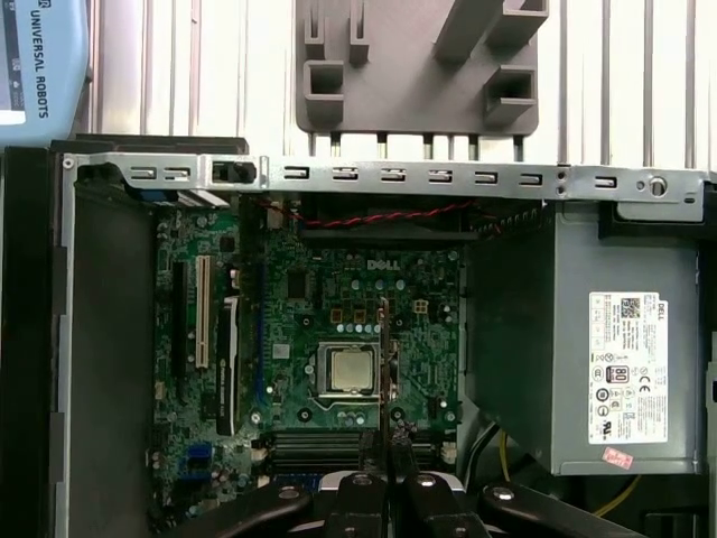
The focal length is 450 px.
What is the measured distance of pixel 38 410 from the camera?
0.640 ft

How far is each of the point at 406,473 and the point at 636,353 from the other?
0.569 ft

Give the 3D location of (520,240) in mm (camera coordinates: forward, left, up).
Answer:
(268, -99, 21)

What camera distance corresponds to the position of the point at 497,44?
376mm

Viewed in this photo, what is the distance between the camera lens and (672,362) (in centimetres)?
22.6

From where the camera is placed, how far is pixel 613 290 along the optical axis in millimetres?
225

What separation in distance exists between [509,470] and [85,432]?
31.5 centimetres

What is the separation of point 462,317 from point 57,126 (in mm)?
346

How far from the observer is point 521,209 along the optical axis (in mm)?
264

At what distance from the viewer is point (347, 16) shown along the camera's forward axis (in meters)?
0.369

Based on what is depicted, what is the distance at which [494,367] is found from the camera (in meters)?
0.306

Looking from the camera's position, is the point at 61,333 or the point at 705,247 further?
the point at 705,247

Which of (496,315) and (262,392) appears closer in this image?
(496,315)

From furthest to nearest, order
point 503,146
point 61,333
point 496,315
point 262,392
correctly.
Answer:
point 503,146, point 262,392, point 496,315, point 61,333

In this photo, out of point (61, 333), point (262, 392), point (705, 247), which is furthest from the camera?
point (262, 392)

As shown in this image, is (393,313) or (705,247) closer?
(705,247)

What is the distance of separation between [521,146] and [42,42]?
15.19 inches

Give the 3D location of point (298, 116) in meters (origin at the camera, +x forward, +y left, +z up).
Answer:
(0.371, 0.049, 0.133)

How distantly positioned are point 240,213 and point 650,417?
259mm

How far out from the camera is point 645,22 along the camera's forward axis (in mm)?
392

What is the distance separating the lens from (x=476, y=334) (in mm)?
347

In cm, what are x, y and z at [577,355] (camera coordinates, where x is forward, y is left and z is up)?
(22.4, -11.2, -4.1)

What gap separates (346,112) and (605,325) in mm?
255
